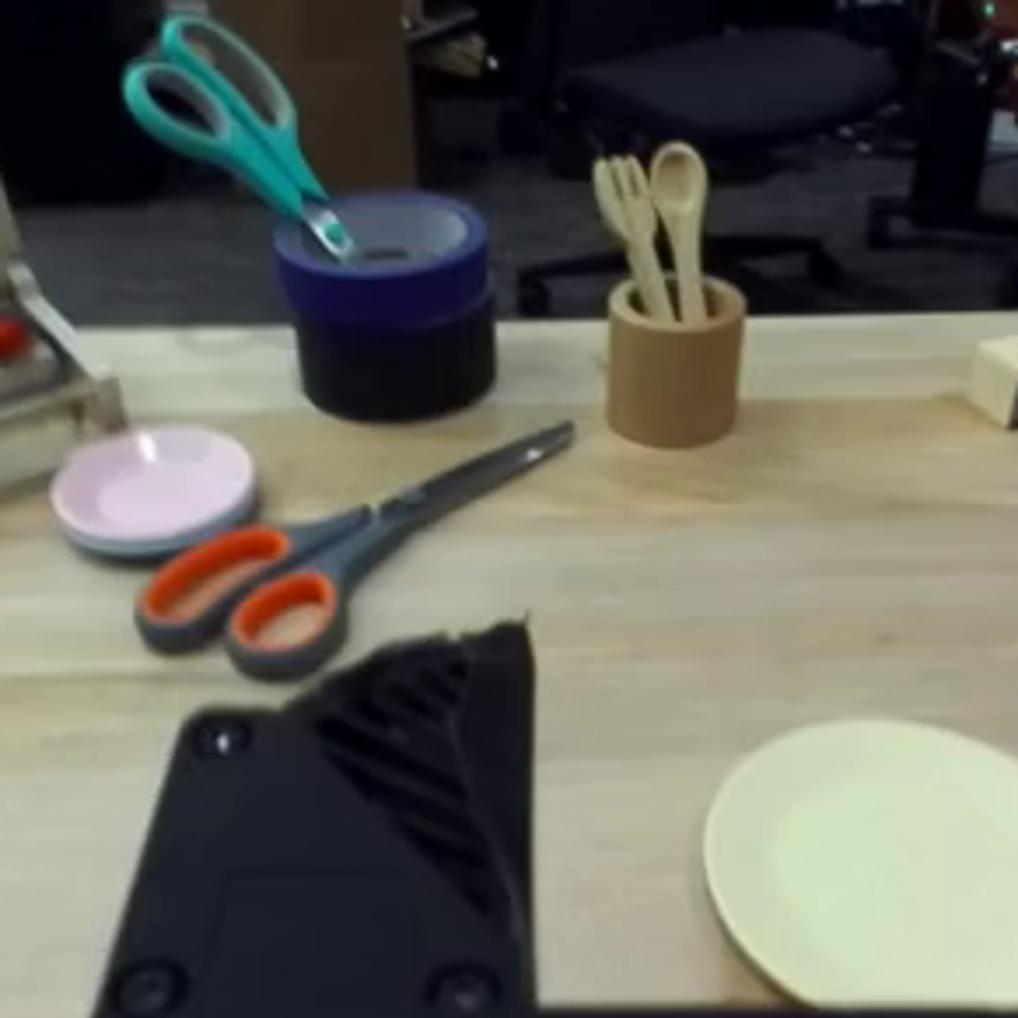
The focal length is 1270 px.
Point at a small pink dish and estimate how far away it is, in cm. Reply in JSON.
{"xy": [145, 491], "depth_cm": 51.9}
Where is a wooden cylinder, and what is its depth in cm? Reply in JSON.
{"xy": [673, 358], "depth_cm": 53.5}
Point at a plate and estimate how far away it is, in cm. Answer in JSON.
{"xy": [914, 883], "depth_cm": 36.7}
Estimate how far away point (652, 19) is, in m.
2.262
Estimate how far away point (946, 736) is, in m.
0.412
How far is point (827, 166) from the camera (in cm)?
324.1
